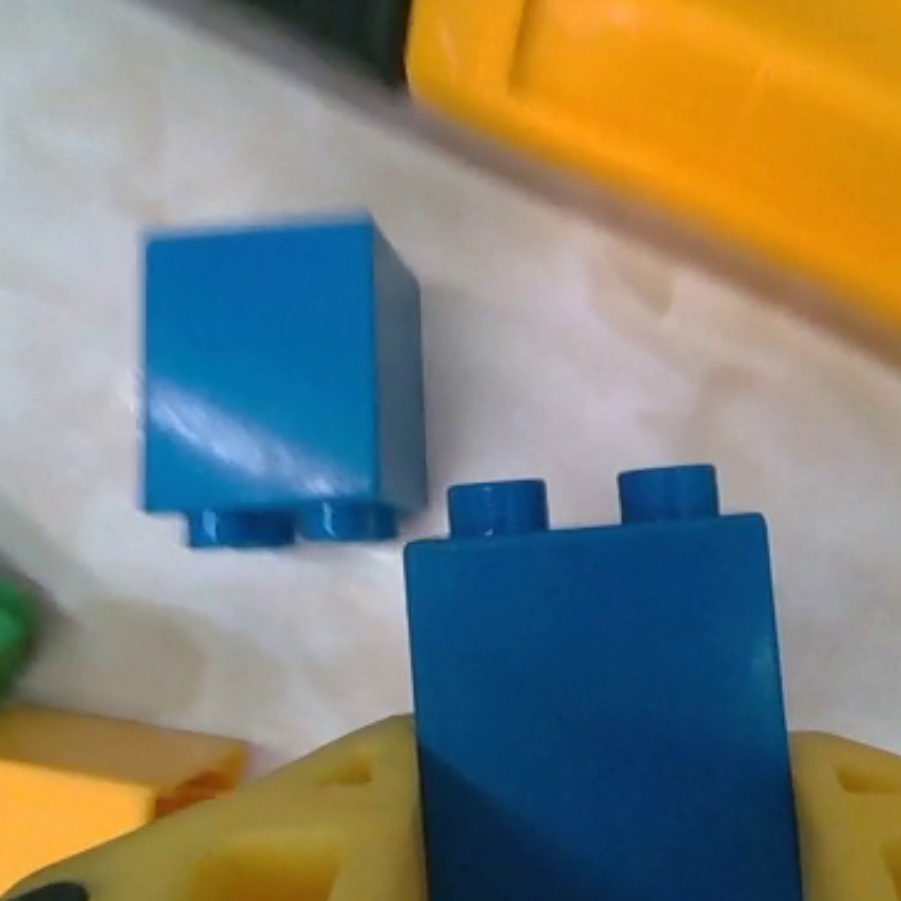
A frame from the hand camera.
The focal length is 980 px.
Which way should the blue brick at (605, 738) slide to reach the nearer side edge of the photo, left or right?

right

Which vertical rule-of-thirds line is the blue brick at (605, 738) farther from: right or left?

left

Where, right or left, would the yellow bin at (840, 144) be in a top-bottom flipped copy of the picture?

right

